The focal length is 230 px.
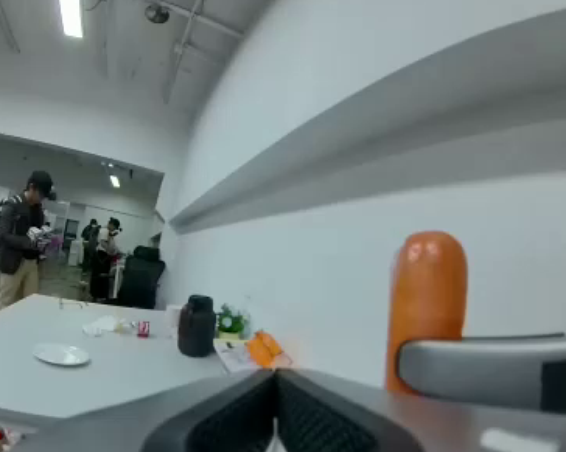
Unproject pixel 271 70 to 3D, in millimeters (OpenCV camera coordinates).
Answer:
(-42, -671, 929)

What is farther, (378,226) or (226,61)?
(226,61)

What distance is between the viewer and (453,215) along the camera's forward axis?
394 mm

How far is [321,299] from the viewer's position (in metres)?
0.605

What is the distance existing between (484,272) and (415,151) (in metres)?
0.295

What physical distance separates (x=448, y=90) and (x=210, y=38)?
2.286 meters

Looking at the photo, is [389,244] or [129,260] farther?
[129,260]

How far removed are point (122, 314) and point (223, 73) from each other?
209.0 centimetres

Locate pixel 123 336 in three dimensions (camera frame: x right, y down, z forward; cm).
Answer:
(-60.7, 41.2, 71.9)

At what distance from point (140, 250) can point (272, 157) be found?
2403mm

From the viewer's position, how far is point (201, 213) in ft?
6.282

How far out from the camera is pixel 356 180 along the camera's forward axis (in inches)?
24.27

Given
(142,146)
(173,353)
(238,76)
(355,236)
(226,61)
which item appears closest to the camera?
(355,236)

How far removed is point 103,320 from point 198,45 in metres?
2.421

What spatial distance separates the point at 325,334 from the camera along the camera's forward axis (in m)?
0.554

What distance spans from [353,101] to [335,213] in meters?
0.298

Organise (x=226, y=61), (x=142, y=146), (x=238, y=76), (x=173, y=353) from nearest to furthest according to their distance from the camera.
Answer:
(x=173, y=353)
(x=238, y=76)
(x=226, y=61)
(x=142, y=146)

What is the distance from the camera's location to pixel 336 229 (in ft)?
2.081

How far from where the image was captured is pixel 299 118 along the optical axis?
59.6cm

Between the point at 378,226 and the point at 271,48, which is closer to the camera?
the point at 378,226

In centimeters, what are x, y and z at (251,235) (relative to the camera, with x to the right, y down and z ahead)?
(-14.4, 4.1, 105.6)

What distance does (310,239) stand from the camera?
712mm

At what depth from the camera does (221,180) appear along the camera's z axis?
107.4 centimetres
